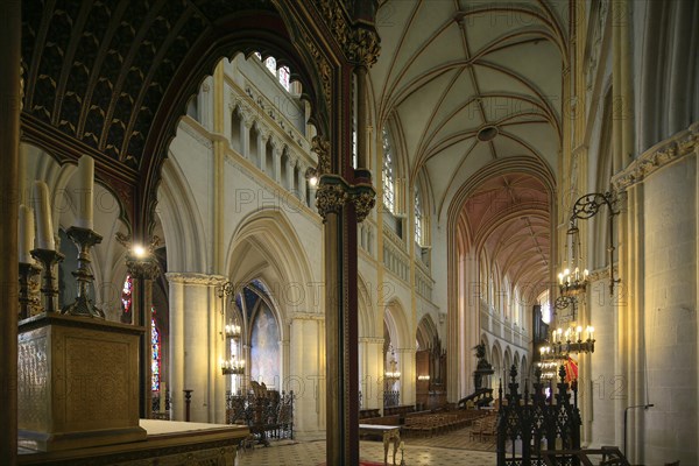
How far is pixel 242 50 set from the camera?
8320mm

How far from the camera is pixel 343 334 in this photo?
7.08 meters

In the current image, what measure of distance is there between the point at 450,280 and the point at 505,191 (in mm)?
6834

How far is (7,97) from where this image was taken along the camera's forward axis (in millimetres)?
3082

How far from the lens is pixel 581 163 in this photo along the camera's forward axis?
1427cm

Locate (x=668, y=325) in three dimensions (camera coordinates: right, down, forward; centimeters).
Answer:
(336, 98, 679)

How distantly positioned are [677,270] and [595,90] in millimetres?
5750

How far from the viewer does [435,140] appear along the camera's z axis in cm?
2952

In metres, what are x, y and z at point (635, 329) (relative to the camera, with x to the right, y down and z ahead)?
(3.33, 1.12, 7.50)

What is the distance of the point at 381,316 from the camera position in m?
24.7

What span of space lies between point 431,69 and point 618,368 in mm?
17573

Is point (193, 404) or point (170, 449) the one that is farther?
point (193, 404)

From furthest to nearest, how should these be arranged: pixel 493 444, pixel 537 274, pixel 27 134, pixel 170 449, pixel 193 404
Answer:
1. pixel 537 274
2. pixel 493 444
3. pixel 193 404
4. pixel 27 134
5. pixel 170 449

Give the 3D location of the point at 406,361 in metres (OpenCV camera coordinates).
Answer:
(2.58, 5.89, 29.44)

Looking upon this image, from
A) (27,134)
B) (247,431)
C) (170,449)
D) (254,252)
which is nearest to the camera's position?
(170,449)

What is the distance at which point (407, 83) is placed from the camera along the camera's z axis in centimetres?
2412

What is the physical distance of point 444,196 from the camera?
34094 millimetres

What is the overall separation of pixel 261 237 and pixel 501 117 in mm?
15280

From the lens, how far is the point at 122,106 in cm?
780

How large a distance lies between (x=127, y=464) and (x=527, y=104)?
2660 centimetres

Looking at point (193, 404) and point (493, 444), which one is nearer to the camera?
point (193, 404)

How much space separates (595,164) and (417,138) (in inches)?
648

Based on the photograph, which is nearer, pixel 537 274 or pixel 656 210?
pixel 656 210
